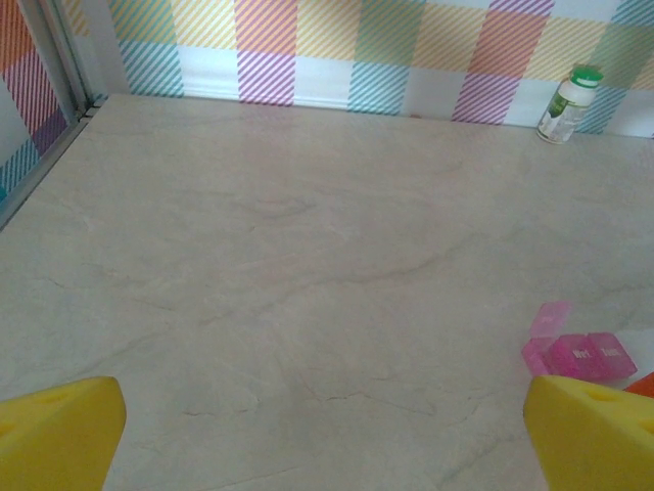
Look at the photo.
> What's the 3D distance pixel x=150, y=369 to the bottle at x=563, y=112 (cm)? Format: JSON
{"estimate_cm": 65.6}
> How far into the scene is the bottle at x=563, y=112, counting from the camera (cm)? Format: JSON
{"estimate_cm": 60.5}
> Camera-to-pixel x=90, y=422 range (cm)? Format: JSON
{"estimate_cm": 8.1}
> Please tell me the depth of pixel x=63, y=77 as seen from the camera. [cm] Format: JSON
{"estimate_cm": 60.1}
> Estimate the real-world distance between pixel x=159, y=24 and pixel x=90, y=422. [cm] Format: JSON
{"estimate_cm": 63.3}
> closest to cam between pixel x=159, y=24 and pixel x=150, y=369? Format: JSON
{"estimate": "pixel x=150, y=369"}
